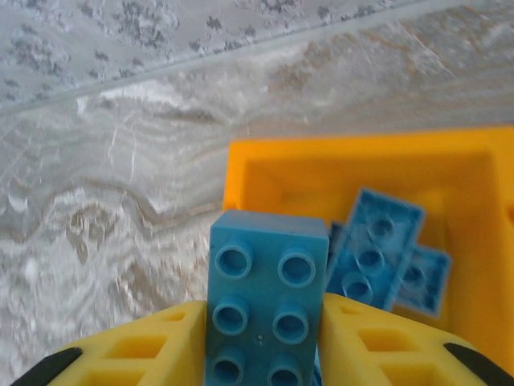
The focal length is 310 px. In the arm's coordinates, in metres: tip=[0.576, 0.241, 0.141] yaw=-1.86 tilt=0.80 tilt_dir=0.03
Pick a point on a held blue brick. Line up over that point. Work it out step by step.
Held blue brick: at (270, 310)
Going straight down, the gripper lands at: (261, 312)
Offset right in the picture ≈ 0.005 m
Offset up in the picture ≈ 0.001 m
Picture right, in the arm's axes = (cos(yaw), sin(yaw)) = (cos(-1.86), sin(-1.86)) = (-0.285, -0.958)
Picture up, in the arm's axes = (-sin(yaw), cos(yaw)) = (0.958, -0.285)
Move = offset right × picture right + offset up × picture up = 0.005 × (-0.285, -0.958) + 0.001 × (0.958, -0.285) = (0.000, -0.005) m
New position = tip + move = (0.576, 0.241) + (0.000, -0.005) = (0.576, 0.236) m
Length of the move = √(0.000² + (-0.005)²) = 0.005 m
Lined up to begin with (within 0.02 m)? 0.005 < 0.02, so yes
